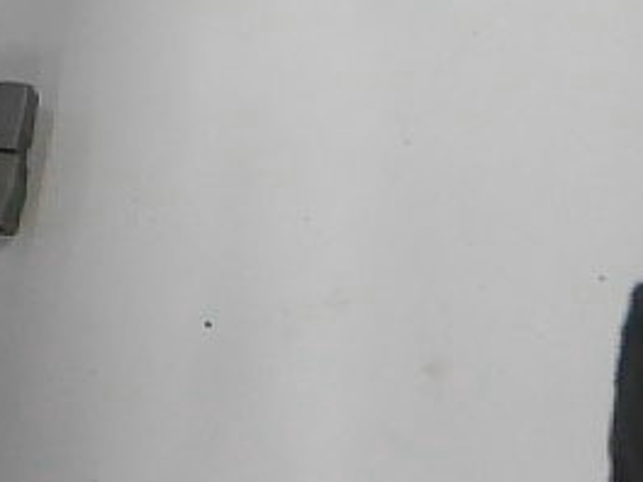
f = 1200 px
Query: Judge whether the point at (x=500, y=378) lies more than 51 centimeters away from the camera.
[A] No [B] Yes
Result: [A] No
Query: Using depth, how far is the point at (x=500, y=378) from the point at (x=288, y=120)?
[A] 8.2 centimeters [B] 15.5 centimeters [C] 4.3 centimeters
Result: [A] 8.2 centimeters
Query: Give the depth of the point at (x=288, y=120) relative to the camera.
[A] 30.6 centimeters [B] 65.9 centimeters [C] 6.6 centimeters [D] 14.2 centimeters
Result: [A] 30.6 centimeters
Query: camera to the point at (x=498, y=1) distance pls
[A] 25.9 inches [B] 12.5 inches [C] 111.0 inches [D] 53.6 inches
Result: [B] 12.5 inches
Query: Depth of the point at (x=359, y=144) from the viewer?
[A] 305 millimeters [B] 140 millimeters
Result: [A] 305 millimeters
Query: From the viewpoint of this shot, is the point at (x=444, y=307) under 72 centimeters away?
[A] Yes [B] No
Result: [A] Yes
